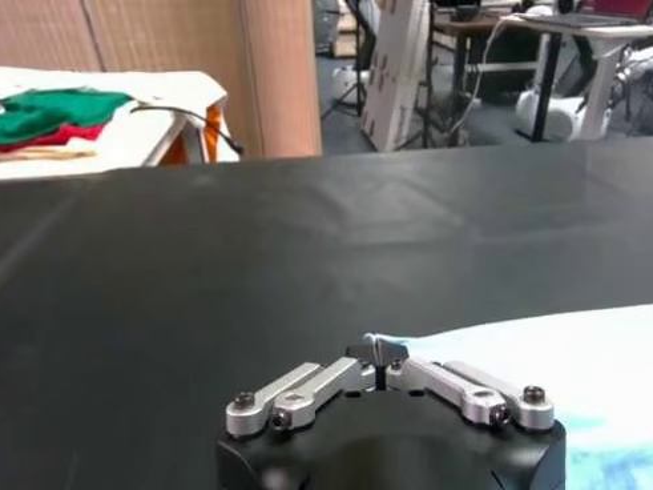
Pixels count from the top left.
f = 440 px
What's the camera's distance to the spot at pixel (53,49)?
approx. 146.2 cm
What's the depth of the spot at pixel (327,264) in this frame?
approx. 31.9 cm
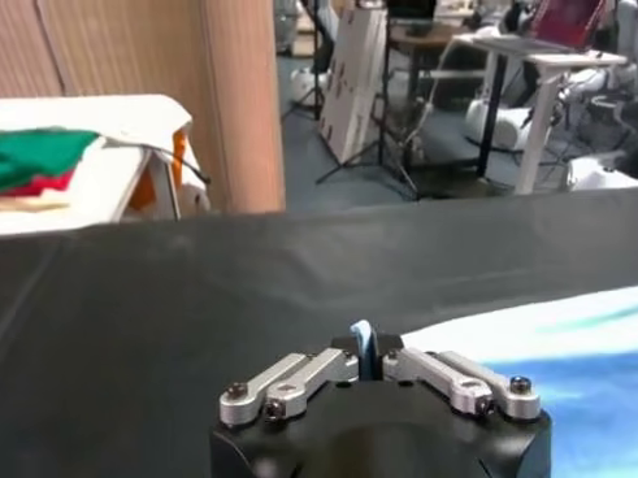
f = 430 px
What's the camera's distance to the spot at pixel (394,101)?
approx. 235.9 cm
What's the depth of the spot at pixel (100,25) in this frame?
approx. 138.8 cm
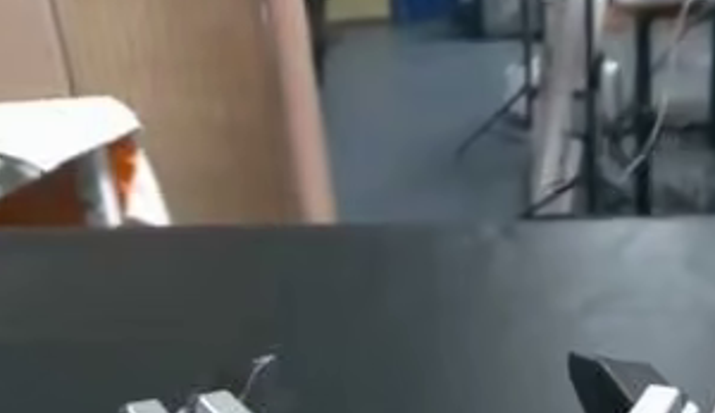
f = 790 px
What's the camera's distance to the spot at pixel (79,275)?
approx. 61.6 cm
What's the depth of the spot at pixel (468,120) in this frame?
approx. 399.5 cm
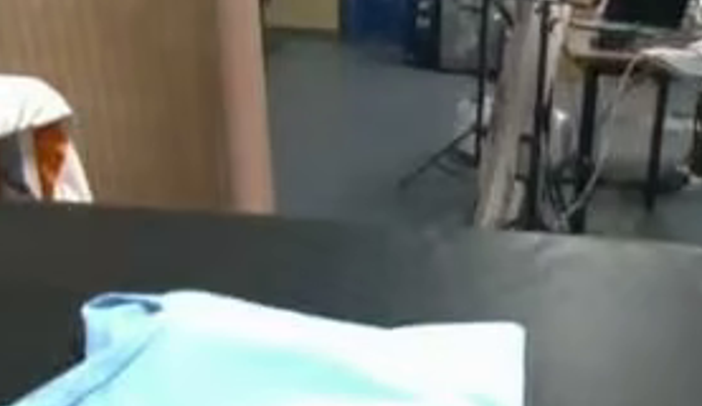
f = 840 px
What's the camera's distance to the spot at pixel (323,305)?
approx. 63.8 cm
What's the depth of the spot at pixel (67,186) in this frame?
approx. 151.2 cm
